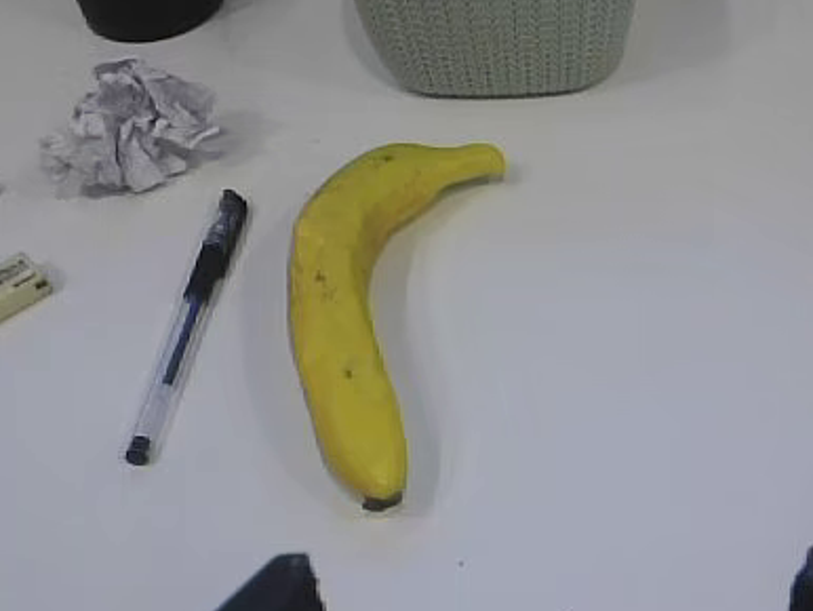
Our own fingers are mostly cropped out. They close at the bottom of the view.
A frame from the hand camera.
[request] How far past the fingertips, in the pointing direction, is the white waste paper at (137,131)? Measure in meters. Round it. Just the number.
[reply] 0.40
[request] How far is the white waste paper laterally from where the fingertips are? Measure in meters. Round it.
[reply] 0.19 left
[request] Along the line the hand is pointing, how far ahead of the fingertips does the banana lie? Measure in meters. Round it. Just the number.
[reply] 0.35
